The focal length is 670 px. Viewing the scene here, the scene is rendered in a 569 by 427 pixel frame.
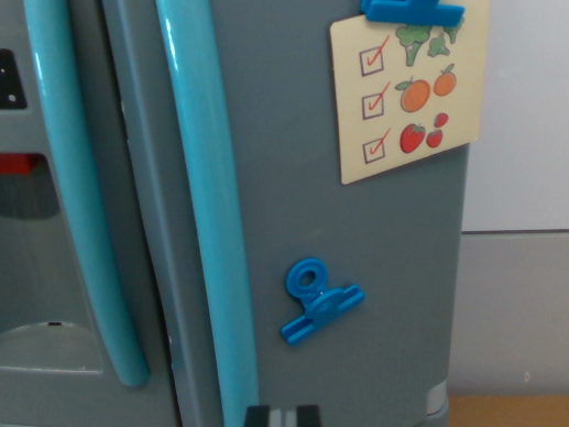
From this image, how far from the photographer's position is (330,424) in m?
0.374

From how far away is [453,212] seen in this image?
0.354 meters

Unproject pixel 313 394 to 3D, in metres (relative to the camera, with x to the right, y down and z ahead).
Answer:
(0.015, 0.097, 0.358)

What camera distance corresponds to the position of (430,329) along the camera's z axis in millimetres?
384

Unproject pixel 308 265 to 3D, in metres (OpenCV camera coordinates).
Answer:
(0.011, 0.025, 0.317)

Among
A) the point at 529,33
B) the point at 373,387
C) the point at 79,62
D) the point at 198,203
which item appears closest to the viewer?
the point at 198,203

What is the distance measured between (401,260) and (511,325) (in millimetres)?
356

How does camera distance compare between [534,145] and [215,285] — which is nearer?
[215,285]

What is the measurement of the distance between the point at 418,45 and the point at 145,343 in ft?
0.747

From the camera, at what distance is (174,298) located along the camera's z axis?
0.298 m

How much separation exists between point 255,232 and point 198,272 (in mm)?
31

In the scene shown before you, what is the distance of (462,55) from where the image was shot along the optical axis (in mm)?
306

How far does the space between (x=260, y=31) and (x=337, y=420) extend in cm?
22.2

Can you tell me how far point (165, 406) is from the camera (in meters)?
0.415

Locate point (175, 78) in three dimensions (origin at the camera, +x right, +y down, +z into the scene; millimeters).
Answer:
(-40, -49, 246)

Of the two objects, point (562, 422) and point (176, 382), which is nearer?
point (176, 382)

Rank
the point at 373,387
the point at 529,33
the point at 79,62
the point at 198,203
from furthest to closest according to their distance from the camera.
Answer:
the point at 529,33, the point at 373,387, the point at 79,62, the point at 198,203

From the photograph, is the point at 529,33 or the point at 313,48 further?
the point at 529,33

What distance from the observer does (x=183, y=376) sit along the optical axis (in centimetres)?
33.7

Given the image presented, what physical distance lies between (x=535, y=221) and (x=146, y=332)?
37.8 centimetres

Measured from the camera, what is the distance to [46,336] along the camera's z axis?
0.441 meters

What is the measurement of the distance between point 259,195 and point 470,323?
432mm

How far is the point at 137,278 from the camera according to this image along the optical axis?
369mm
